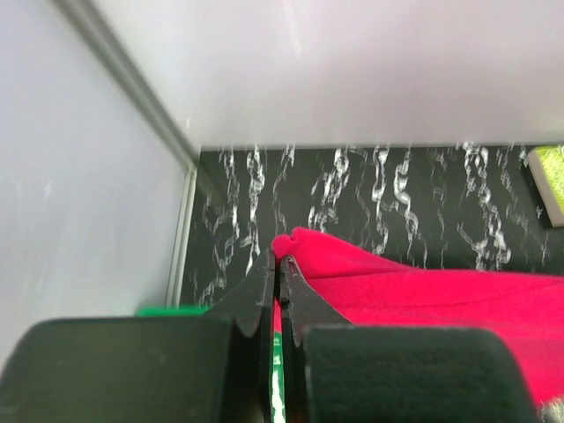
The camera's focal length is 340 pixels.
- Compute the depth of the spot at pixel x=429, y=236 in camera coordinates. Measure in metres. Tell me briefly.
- Close to 0.568 meters.
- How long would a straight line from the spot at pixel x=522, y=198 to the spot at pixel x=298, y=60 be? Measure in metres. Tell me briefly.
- Roughly 0.440 meters.
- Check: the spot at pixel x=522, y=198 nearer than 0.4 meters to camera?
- no
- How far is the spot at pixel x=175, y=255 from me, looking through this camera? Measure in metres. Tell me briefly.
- Close to 0.606 meters.
